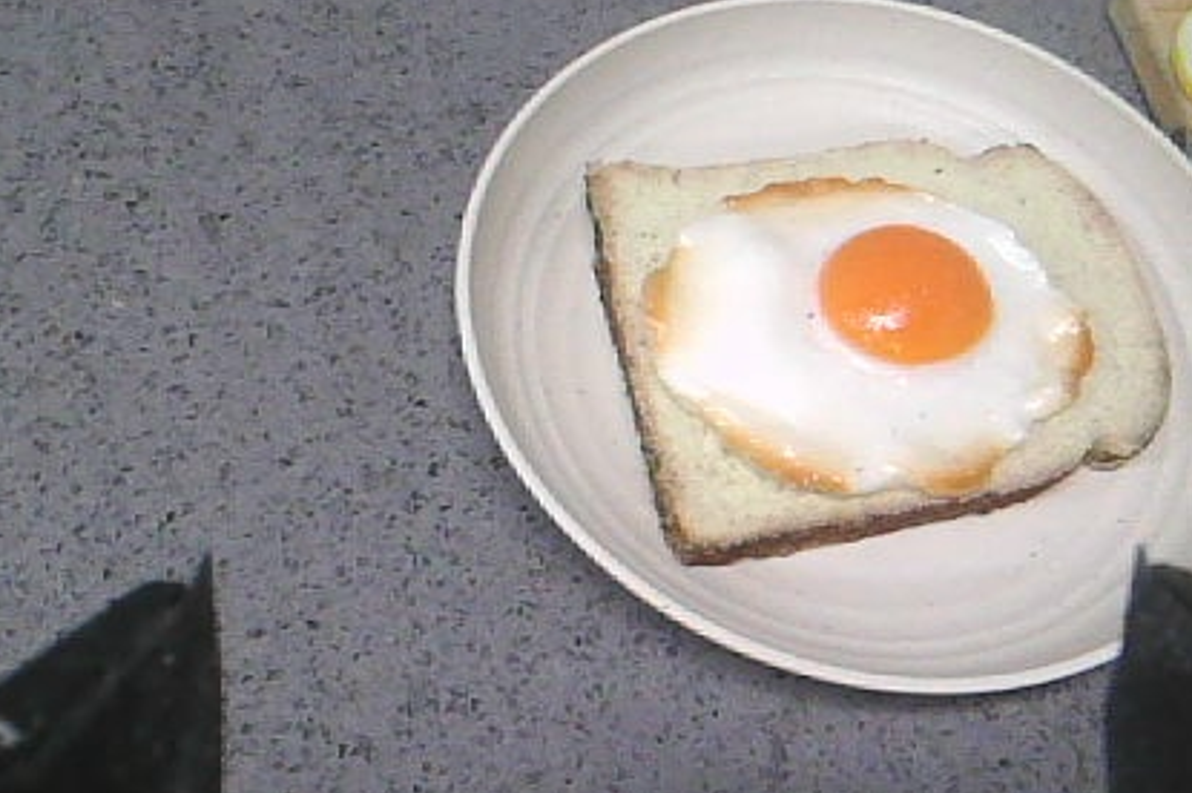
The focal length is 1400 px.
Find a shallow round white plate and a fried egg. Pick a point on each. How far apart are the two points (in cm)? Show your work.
Shallow round white plate: pixel (1006, 599), depth ≈ 31.7 cm
Fried egg: pixel (865, 334), depth ≈ 32.6 cm
Gap across the image ≈ 6.7 cm
Depth gap = 32.6 − 31.7 = 0.9 cm
Distance = √(gap across the image² + depth gap²) = √(6.7² + 0.9²) = 6.8 cm
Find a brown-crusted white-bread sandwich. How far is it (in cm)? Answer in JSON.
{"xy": [725, 507], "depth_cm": 30.7}
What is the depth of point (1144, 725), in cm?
9.7
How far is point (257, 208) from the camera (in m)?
0.358
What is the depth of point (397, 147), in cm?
37.4
